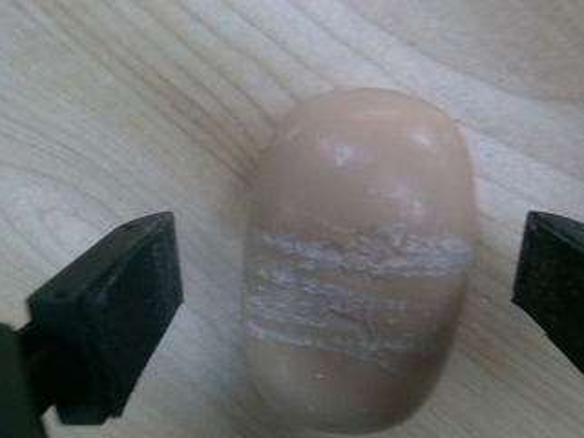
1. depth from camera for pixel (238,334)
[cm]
The camera is 12.6 cm from pixel (238,334).
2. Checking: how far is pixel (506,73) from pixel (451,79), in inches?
They're about 0.6 in apart.
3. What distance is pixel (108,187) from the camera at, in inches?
The camera is 4.8 in from pixel (108,187).
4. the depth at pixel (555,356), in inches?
The camera is 4.6 in from pixel (555,356).
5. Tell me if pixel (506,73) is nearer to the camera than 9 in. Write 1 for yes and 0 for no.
1
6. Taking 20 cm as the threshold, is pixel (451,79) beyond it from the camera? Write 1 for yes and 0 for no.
0
